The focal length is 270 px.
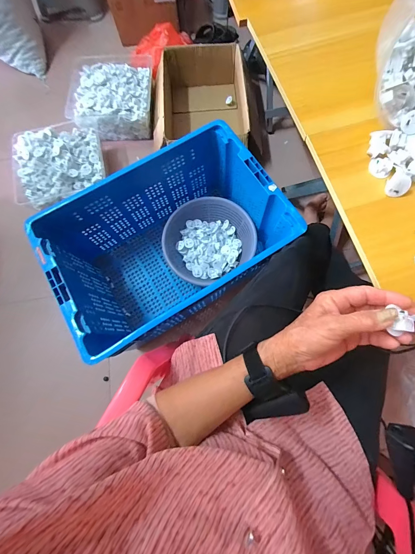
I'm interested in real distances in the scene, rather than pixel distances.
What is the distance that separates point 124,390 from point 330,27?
3.452ft

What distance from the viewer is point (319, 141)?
41.0 centimetres

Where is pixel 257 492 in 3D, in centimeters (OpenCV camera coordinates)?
(5.4, 23.1, 30.3)

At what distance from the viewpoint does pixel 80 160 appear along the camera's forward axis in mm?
888

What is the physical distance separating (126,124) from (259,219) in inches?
25.42

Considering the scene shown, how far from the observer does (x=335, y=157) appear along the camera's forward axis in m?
0.397

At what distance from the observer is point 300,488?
35.8cm

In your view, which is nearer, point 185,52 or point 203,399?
point 203,399

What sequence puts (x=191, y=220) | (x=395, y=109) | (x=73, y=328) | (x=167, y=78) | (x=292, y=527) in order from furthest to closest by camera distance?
(x=167, y=78), (x=191, y=220), (x=73, y=328), (x=395, y=109), (x=292, y=527)

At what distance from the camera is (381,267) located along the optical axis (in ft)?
1.157

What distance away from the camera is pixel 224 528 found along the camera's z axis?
272 mm

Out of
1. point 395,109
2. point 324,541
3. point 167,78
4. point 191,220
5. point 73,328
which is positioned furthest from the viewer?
point 167,78

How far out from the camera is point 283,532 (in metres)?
0.285

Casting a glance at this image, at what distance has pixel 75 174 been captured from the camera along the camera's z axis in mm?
893

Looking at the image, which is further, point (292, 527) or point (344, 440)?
point (344, 440)

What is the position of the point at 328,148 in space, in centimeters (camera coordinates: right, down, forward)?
(19.3, -20.5, 40.4)

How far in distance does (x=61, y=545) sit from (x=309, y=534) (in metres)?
0.276

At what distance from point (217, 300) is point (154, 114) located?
2.537ft

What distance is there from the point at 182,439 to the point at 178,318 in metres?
0.459

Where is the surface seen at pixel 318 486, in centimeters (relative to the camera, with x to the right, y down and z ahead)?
(15.0, 27.8, 37.1)

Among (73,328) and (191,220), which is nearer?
(73,328)

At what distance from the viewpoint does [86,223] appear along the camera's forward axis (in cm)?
76.8

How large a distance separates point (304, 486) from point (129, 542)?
0.794ft
